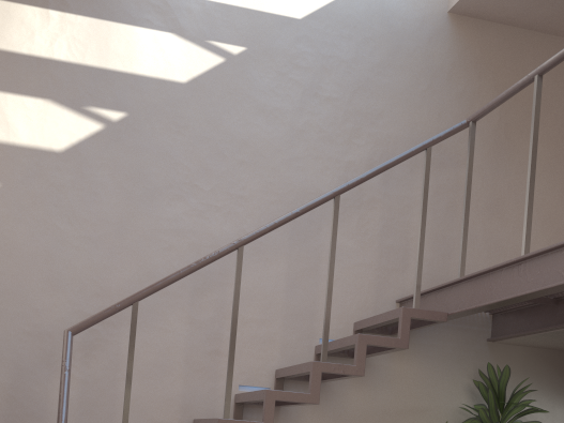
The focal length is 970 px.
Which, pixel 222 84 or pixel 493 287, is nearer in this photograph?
pixel 493 287

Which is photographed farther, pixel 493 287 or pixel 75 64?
pixel 75 64

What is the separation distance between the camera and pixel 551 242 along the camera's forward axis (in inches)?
273

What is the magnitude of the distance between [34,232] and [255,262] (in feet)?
4.53

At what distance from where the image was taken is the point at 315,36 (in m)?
6.81

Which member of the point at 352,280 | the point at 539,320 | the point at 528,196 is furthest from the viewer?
the point at 352,280

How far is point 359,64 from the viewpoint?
22.5 ft

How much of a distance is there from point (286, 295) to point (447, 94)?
71.9 inches

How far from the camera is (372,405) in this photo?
6.38m

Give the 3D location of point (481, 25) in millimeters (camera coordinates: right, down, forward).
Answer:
(1394, -1264, 7139)

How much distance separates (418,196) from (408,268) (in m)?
0.50

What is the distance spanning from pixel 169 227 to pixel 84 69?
42.9 inches

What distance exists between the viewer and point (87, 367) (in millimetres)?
5999

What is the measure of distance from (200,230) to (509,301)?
2204mm

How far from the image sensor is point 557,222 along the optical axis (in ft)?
22.9

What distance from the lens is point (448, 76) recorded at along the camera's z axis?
700 centimetres

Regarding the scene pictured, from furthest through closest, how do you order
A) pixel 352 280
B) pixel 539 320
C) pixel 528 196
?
pixel 352 280 > pixel 539 320 > pixel 528 196

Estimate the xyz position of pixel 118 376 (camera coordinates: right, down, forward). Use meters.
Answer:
(-1.03, 1.02, 6.03)

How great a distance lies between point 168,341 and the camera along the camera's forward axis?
615 centimetres

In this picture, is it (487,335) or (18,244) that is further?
(487,335)

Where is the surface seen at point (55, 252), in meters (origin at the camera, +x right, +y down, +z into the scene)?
(-1.39, 0.26, 6.11)

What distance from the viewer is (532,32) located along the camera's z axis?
7226 mm

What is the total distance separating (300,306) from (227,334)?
0.52m
